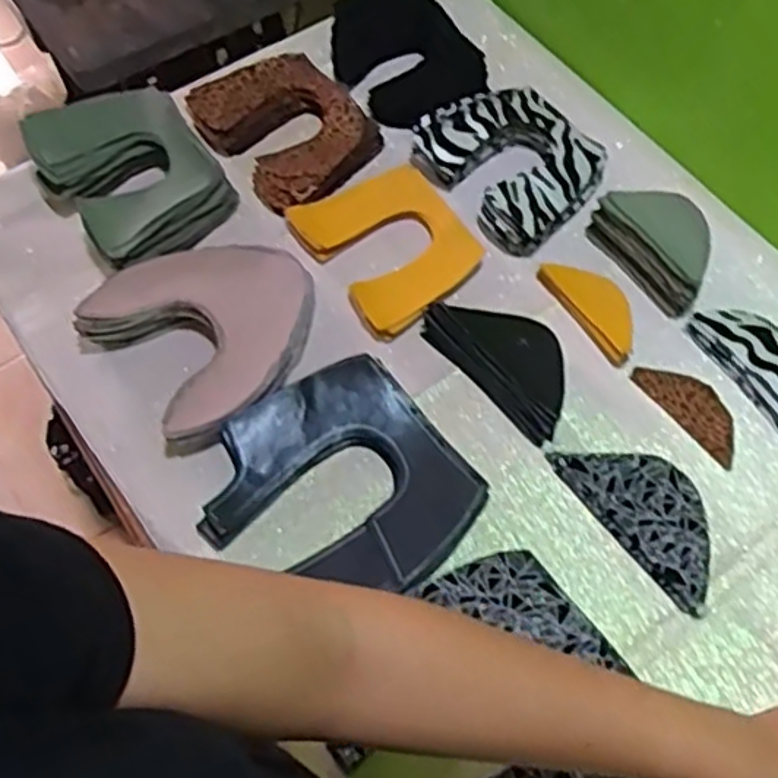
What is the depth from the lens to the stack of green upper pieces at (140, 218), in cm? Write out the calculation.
Edges: (76, 102), (184, 249)
Physical span parallel to the image plane ≈ 16.5 cm
Span in the image = √((184 - 76)² + (249 - 102)²) = 182 px
Focal length ≈ 840 px
Depth = focal length × physical span / span in the image = 840 × 16.5 / 182 = 76.2 cm
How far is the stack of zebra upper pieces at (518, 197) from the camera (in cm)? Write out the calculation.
Edges: (423, 116), (546, 242)
Physical span parallel to the image plane ≈ 16.4 cm
Span in the image = √((546 - 423)² + (242 - 116)²) = 176 px
Depth = focal length × physical span / span in the image = 840 × 16.4 / 176 = 78.3 cm
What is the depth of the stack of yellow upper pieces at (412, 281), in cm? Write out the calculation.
Edges: (294, 206), (398, 336)
Physical span parallel to the image plane ≈ 14.7 cm
Span in the image = √((398 - 294)² + (336 - 206)²) = 166 px
Depth = focal length × physical span / span in the image = 840 × 14.7 / 166 = 74.4 cm
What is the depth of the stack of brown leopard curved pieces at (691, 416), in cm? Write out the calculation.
Edges: (633, 369), (732, 463)
Physical span parallel to the image plane ≈ 11.3 cm
Span in the image = √((732 - 633)² + (463 - 369)²) = 137 px
Depth = focal length × physical span / span in the image = 840 × 11.3 / 137 = 69.3 cm
